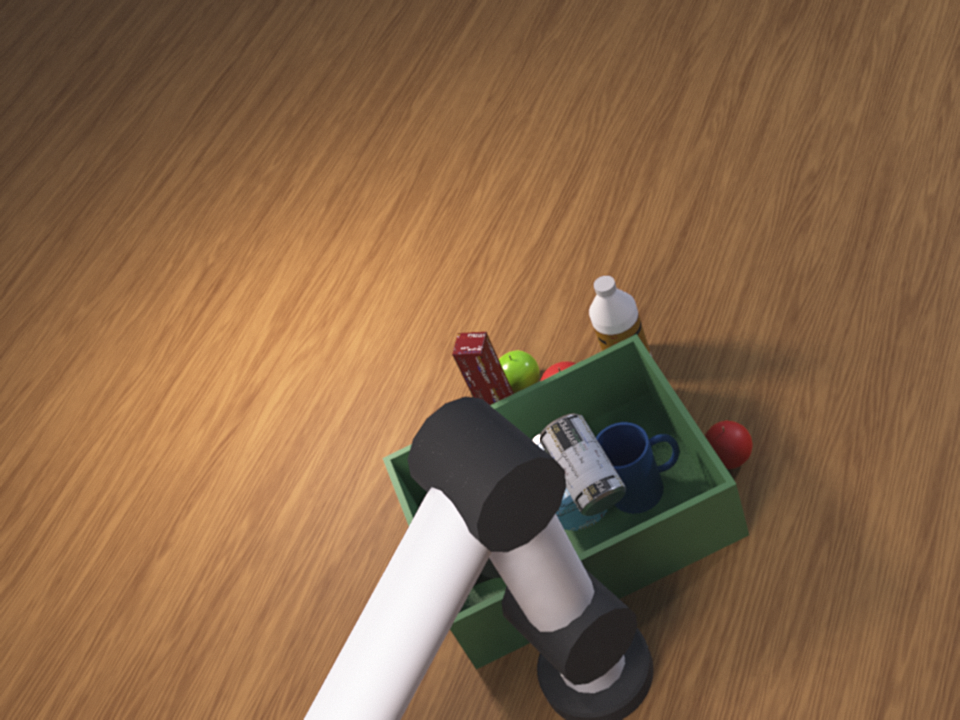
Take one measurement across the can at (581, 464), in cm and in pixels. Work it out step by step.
Actual size: about 13.2 cm
Edge pixels: (555, 420), (608, 508)
Apparent size = sqrt((608 - 555)^2 + (508 - 420)^2) = 103 px
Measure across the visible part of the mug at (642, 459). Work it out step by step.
Actual size: about 11.9 cm
Edge pixels: (632, 424), (655, 505)
Apparent size = sqrt((655 - 632)^2 + (505 - 424)^2) = 84 px
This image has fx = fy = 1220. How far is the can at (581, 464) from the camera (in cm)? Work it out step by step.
Depth = focal length * actual size / apparent size = 1220 * 13.2 / 103 = 156.3 cm
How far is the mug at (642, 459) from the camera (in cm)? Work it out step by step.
Depth = focal length * actual size / apparent size = 1220 * 11.9 / 84 = 172.8 cm
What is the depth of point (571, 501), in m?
1.628
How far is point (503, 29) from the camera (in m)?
2.553
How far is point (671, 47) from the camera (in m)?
2.339
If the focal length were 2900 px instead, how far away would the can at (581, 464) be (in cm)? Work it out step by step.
Depth = focal length * actual size / apparent size = 2900 * 13.2 / 103 = 371.7 cm
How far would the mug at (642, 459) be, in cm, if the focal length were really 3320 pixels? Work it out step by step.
Depth = focal length * actual size / apparent size = 3320 * 11.9 / 84 = 470.3 cm
